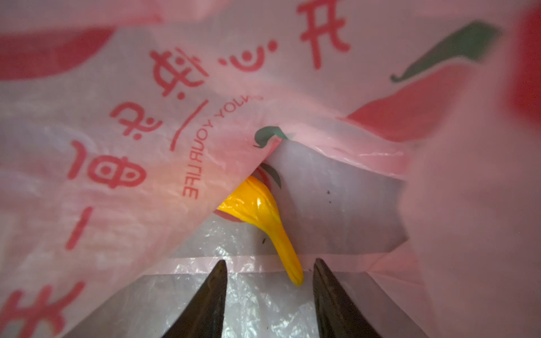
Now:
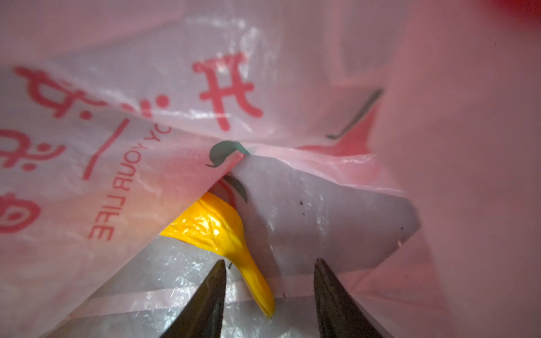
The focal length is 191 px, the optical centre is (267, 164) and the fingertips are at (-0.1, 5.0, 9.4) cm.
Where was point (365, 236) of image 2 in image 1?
[382, 224]
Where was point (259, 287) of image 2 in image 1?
[292, 259]
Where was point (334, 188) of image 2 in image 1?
[358, 182]
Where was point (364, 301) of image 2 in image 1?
[379, 280]
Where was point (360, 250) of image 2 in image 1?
[378, 236]
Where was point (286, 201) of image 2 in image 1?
[315, 189]
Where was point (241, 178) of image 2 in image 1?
[275, 165]
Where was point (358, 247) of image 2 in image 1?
[376, 233]
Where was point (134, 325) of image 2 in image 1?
[177, 285]
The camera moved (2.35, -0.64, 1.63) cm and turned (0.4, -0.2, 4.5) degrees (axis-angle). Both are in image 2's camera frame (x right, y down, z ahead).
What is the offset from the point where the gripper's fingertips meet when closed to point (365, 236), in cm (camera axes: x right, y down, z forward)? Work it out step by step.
Same point in image 1: (382, 224)
Lens distortion: small
Without the rotation = (382, 224) rotated by (-0.4, 0.2, -4.5) degrees = (388, 216)
Shift in x = 388 - 365 = 23 px
Pixels from centre = 388 - 267 = 121 px
Depth = (focal length × move right - pixels from centre × move ahead) / shift = (191 × 2.35 - 121 × 1.63) / 23 = (448.85 - 197.23) / 23 = 251.62 / 23 = 10.9 cm
Right of the camera ≈ 5.6 cm
Down from the camera ≈ 3.9 cm
Offset = (right, down, depth) - fingertips = (5.6, 3.9, 10.9) - (-0.1, 5.0, 9.4) = (5.7, -1.1, 1.5) cm
Is that point where the fingertips would close? no
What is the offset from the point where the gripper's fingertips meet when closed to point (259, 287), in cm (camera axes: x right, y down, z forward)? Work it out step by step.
Same point in image 1: (292, 259)
Lens distortion: small
Without the rotation = (292, 259) rotated by (-0.4, 0.2, -4.5) degrees = (300, 258)
Shift in x = 300 - 259 = 41 px
Pixels from centre = 300 - 267 = 33 px
Depth = (focal length × move right - pixels from centre × move ahead) / shift = (191 × 2.35 - 33 × 1.63) / 41 = (448.85 - 53.79) / 41 = 395.06 / 41 = 9.6 cm
Right of the camera ≈ -0.4 cm
Down from the camera ≈ 5.9 cm
Offset = (right, down, depth) - fingertips = (-0.4, 5.9, 9.6) - (-0.1, 5.0, 9.4) = (-0.3, 0.9, 0.2) cm
Is that point where the fingertips would close? yes
